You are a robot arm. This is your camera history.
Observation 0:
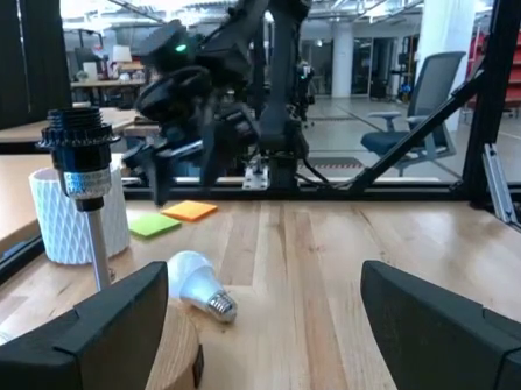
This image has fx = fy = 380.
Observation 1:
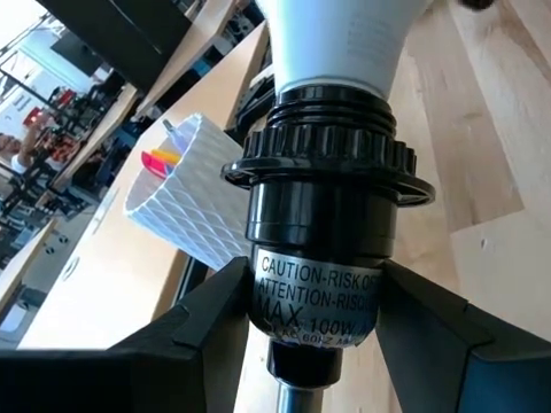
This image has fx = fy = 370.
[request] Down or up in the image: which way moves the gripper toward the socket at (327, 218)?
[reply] up
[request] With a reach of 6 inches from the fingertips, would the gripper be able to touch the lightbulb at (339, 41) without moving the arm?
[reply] Yes.
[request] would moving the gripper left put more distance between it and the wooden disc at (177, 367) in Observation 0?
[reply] No.
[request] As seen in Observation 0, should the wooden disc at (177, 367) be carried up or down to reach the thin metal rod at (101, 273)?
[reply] up
